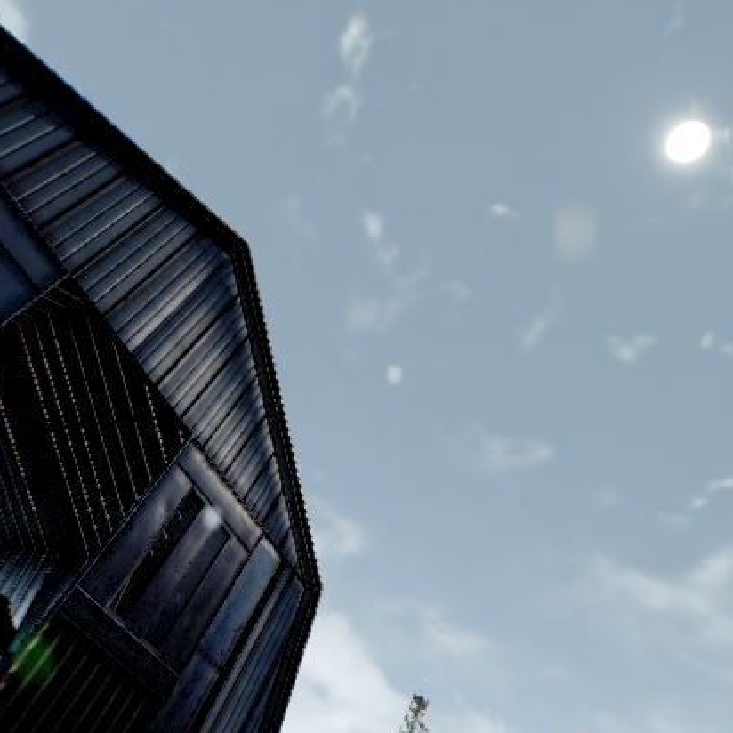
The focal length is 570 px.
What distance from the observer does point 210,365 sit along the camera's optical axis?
1822cm

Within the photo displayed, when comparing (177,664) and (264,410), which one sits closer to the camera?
(177,664)

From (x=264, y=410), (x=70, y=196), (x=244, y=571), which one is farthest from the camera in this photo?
(x=264, y=410)

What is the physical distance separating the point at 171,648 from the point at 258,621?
12.9 feet

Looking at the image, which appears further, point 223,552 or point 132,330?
point 223,552

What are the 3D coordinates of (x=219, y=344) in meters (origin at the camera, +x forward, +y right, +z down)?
(18.69, -5.06, -0.64)

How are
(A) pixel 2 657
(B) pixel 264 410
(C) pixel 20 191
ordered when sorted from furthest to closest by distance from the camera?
(A) pixel 2 657 → (B) pixel 264 410 → (C) pixel 20 191

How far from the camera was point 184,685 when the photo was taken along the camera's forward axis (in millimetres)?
15394

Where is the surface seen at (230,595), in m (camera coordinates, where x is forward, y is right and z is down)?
(17.47, -4.60, 7.51)

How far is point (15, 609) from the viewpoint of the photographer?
29.0 m

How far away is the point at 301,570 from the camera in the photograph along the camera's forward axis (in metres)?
20.6

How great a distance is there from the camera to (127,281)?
15899mm

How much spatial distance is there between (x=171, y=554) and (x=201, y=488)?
221 cm

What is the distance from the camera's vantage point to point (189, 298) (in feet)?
58.5

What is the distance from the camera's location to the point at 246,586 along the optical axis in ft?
59.5

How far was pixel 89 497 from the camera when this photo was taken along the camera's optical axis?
91.4 feet

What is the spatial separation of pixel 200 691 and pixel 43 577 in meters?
19.6

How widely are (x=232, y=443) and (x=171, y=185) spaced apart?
8237 mm

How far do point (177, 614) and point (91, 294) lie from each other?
9.40 metres

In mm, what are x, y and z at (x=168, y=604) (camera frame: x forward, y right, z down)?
(15366, -5909, 6948)

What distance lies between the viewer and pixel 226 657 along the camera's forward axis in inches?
667

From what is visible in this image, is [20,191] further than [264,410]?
No

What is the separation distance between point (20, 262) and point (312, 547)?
13.6 meters
